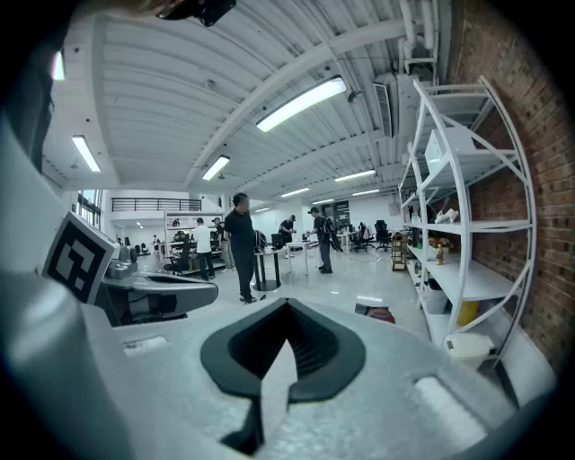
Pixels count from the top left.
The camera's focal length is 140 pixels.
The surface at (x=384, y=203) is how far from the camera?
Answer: 4364mm
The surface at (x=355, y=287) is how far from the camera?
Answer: 2059mm
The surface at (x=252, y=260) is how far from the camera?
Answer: 1891mm
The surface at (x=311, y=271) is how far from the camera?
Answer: 3227mm
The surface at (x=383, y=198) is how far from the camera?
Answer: 4373mm
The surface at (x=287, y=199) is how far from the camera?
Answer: 4839mm
